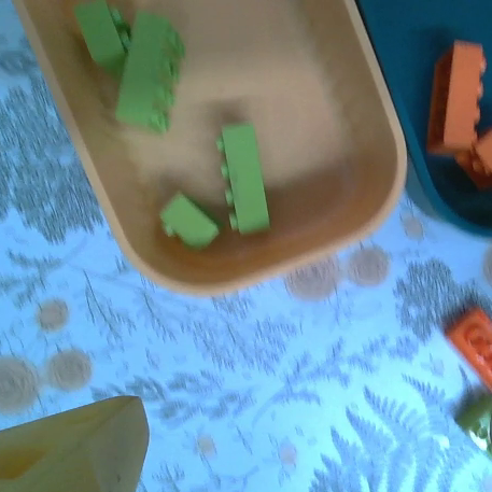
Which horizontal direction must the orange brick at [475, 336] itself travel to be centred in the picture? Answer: left
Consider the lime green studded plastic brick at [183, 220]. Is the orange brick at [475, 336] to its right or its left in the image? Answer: right
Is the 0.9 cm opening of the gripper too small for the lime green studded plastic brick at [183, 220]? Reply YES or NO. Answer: YES
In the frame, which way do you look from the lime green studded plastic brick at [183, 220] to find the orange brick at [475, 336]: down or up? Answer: down
